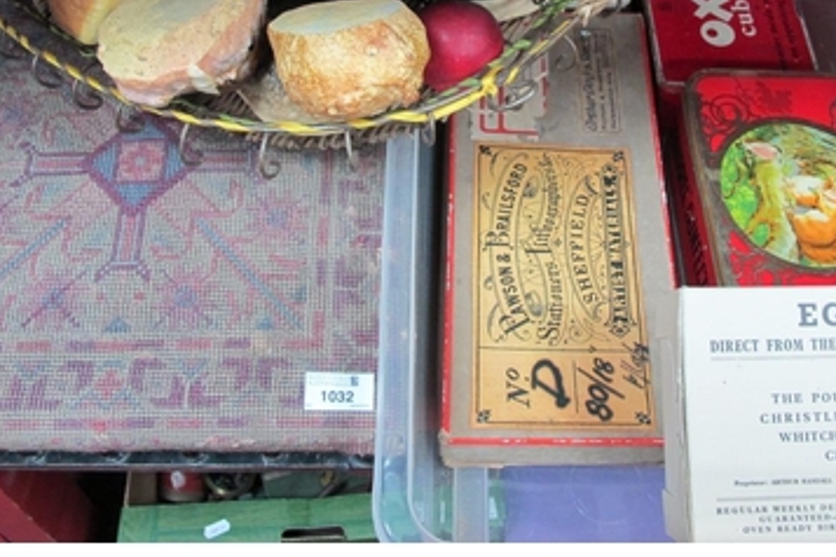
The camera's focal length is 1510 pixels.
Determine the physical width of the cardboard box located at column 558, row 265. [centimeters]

15.8 cm

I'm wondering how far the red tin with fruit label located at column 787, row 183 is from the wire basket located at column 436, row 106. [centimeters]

27.9 cm

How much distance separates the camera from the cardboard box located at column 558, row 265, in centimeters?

107.9 cm

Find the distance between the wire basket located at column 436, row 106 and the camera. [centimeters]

99.6 cm

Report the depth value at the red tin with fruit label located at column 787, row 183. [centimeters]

109.7 cm

